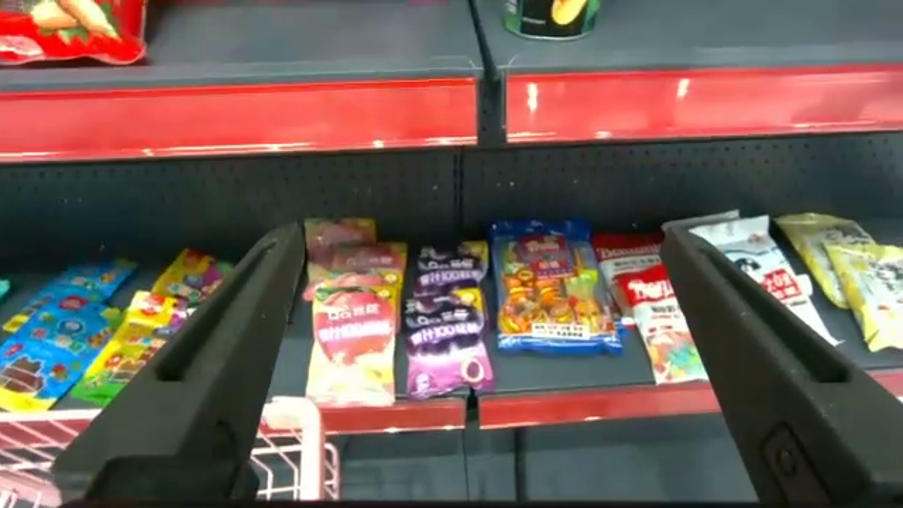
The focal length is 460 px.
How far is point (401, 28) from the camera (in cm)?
32.0
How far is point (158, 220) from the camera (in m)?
0.716
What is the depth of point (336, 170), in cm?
67.0
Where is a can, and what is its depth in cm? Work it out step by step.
Location: (559, 20)
Edges: (504, 19), (594, 19)
Apparent span = 594 - 504 = 90 px
Actual span ≈ 6.2 cm
Depth = focal length · actual span / apparent span = 460 · 6.2 / 90 = 31.7 cm
